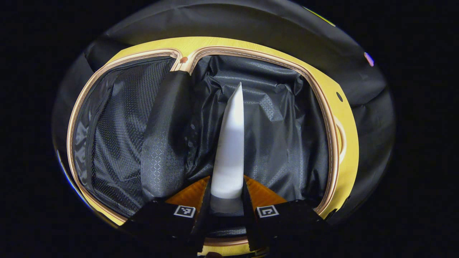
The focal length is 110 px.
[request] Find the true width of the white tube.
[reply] About 3.2 centimeters.
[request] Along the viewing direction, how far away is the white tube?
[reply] About 12.3 centimeters.
